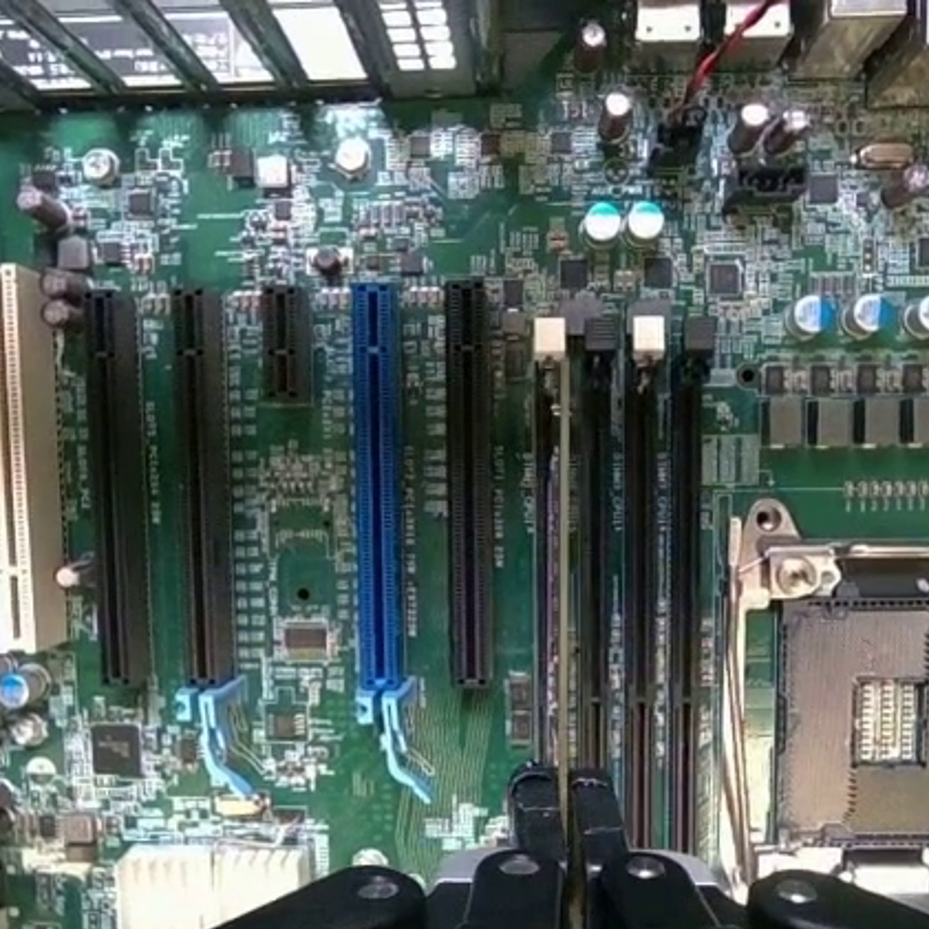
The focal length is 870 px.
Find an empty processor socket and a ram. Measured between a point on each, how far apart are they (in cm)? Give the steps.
Empty processor socket: pixel (888, 707), depth ≈ 19.9 cm
Ram: pixel (559, 574), depth ≈ 19.7 cm
Offset across the image ≈ 8.2 cm
Depth offset = 19.9 − 19.7 = 0.2 cm
Total distance = √(offset across the image² + depth offset²) = √(8.2² + 0.2²) = 8.2 cm
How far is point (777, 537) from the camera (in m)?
0.197
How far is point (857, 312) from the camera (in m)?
0.186
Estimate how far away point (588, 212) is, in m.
0.195
